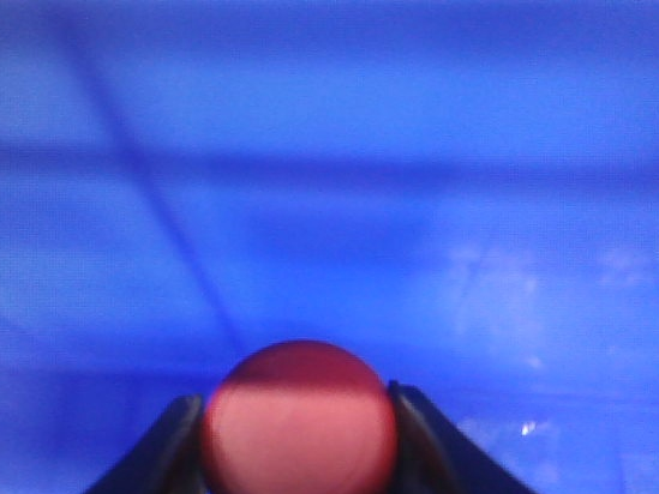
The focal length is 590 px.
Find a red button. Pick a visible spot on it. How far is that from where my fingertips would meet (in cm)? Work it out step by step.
Where the fingertips would meet: at (296, 434), depth ≈ 11.7 cm
Red button: at (300, 438), depth ≈ 9.6 cm
Ahead = object depth - fingertip depth = 9.6 - 11.7 = -2.1 cm
Right of the fingertips ≈ 0.1 cm
Down from the fingertips ≈ -0.5 cm
Distance = √(ahead² + right² + down²) = √((-2.1)² + 0.1² + (-0.5)²) = 2.2 cm
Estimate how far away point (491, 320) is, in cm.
11.8
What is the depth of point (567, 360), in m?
0.141
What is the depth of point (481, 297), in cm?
10.8
